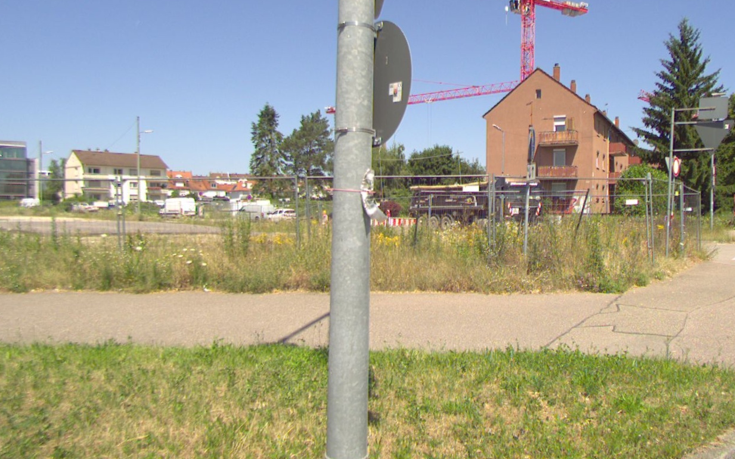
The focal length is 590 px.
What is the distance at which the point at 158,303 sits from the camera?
9.07 m

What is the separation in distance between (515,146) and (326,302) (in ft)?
146

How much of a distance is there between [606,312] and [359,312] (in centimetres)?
348

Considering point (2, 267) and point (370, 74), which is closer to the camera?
point (370, 74)

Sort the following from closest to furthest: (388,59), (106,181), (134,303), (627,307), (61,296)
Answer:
1. (388,59)
2. (627,307)
3. (134,303)
4. (61,296)
5. (106,181)

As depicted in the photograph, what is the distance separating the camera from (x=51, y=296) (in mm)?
9769

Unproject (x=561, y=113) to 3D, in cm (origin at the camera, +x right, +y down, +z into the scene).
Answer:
(1636, -939, 4848)

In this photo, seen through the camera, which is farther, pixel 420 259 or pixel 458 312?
pixel 420 259

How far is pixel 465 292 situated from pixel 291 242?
3523 mm

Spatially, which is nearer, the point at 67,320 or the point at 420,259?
the point at 67,320

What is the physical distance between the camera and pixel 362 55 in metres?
2.78

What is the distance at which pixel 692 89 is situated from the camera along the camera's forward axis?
5242 cm

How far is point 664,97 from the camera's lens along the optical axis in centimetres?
5277

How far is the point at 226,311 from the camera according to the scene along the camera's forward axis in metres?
8.42

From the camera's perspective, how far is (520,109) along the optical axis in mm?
50313

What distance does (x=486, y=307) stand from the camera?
8.41 m

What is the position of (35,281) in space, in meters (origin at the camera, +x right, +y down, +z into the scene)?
(-5.60, 0.84, 10.58)

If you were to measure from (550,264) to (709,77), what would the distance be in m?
52.2

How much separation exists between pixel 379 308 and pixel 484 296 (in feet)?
6.35

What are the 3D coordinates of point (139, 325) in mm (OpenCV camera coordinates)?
(-2799, 1141, 7620)

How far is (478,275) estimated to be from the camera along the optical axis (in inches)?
394

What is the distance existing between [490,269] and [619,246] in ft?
10.6

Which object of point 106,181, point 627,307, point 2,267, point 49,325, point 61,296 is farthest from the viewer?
point 106,181
